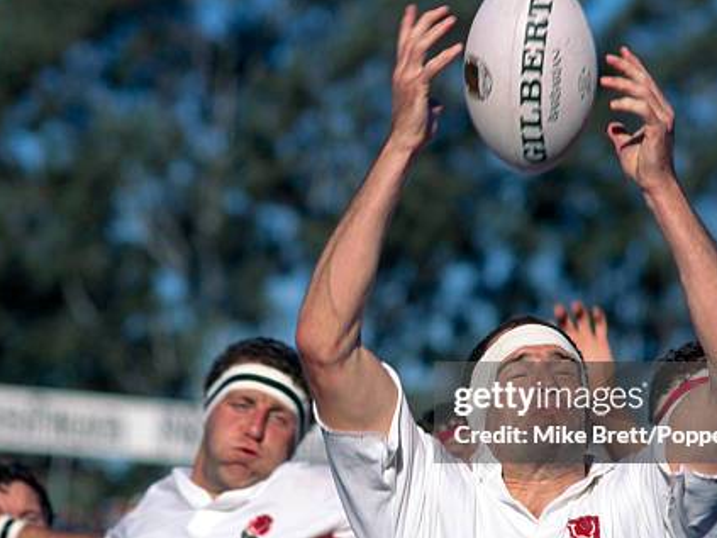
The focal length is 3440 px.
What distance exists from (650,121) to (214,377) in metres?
4.61

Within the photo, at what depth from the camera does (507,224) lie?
63.1 metres

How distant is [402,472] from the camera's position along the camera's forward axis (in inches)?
291

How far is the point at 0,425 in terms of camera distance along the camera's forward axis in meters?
44.9

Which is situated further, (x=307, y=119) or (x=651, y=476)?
(x=307, y=119)

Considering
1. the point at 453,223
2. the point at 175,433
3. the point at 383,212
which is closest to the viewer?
the point at 383,212

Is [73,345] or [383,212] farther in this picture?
[73,345]

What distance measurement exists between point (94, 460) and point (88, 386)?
2127 mm

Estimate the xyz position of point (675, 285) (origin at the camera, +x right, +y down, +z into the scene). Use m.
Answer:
(5.75, 0.31, 62.44)

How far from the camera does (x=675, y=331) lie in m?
63.8

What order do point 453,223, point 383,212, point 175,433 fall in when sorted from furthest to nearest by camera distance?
1. point 453,223
2. point 175,433
3. point 383,212

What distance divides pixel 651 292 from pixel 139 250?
9899 mm

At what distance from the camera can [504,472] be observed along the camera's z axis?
7749 mm

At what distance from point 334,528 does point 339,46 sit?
52.7 metres

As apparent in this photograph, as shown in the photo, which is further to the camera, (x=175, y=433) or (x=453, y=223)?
(x=453, y=223)

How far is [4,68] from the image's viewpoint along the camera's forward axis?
66183mm

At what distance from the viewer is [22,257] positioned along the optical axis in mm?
65096

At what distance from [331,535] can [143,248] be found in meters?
55.3

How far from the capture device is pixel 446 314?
64317mm

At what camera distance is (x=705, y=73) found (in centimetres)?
6366

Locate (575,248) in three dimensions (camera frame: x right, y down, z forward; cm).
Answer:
(401, -38, 6365)

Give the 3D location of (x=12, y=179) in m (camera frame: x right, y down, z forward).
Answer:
(-6.72, -1.75, 66.86)

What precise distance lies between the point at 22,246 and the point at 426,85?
5853 centimetres
